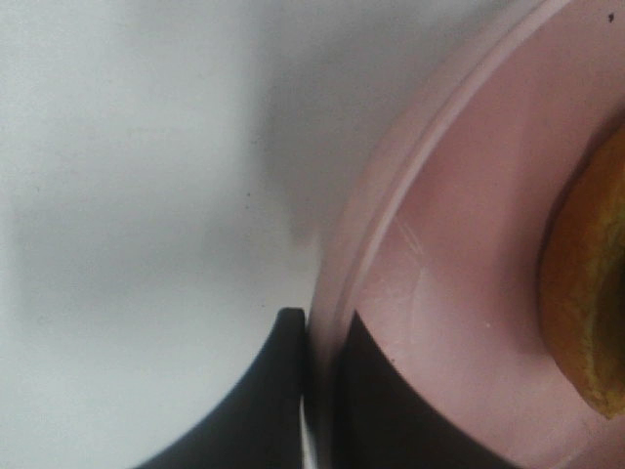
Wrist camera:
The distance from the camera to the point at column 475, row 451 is 64 mm.
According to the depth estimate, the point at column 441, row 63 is 148 mm from the camera.
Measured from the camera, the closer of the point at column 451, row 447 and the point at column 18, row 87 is the point at column 451, row 447.
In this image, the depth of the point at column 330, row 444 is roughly 101 mm.
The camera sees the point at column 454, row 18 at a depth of 145 mm.
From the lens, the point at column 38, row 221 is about 128 mm away.
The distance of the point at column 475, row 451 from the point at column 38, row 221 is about 116 mm.
